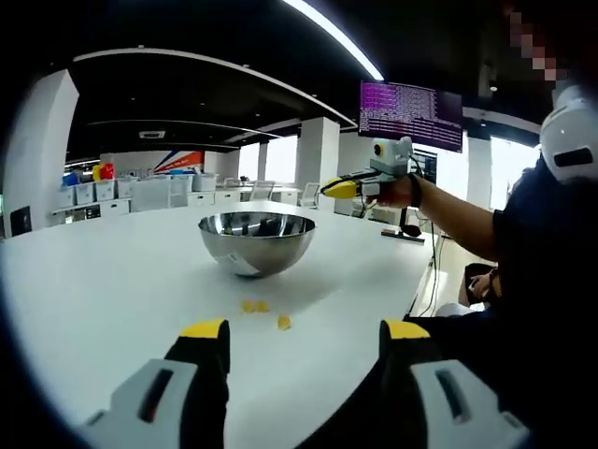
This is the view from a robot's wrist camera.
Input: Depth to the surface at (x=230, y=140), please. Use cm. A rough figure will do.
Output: approx. 563 centimetres
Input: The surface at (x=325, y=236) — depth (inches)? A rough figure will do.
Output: approx. 24 inches
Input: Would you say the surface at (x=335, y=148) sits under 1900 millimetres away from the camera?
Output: no
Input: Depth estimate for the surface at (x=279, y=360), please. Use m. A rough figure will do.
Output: approx. 0.16 metres
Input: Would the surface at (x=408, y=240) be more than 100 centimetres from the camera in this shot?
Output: no
